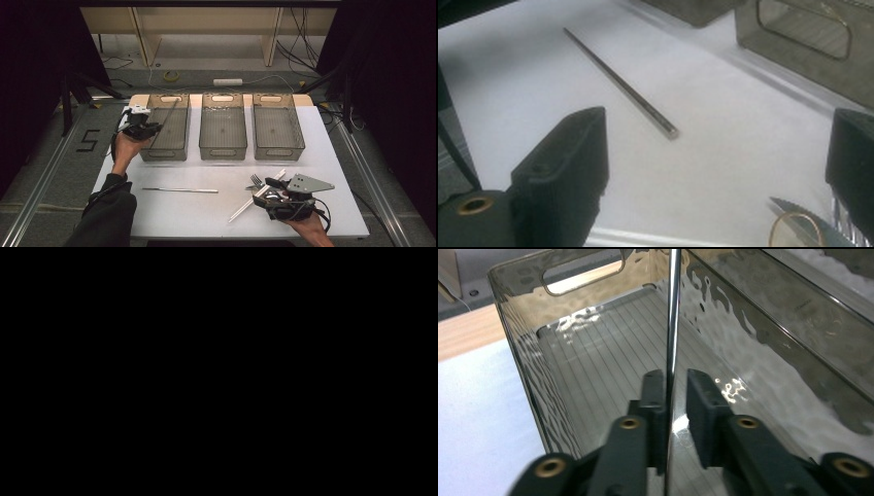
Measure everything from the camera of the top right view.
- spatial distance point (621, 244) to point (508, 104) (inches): 8
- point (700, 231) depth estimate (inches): 8
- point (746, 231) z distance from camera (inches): 8
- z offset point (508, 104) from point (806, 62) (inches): 3
